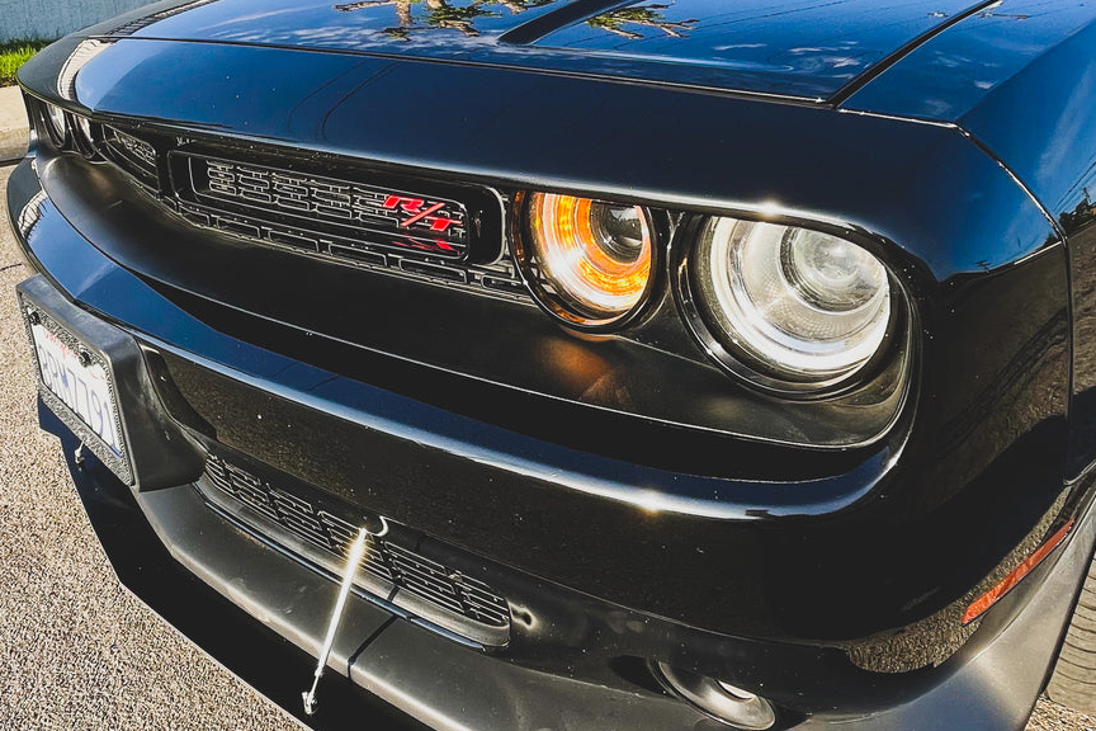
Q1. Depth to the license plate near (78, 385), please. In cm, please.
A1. I'd say 199 centimeters.

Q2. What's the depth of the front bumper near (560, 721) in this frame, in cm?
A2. Roughly 159 centimeters from the viewpoint.

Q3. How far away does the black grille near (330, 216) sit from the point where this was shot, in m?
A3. The camera is 1.71 meters from the black grille near (330, 216).

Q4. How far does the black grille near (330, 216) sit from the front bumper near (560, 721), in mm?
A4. Approximately 666 millimeters.

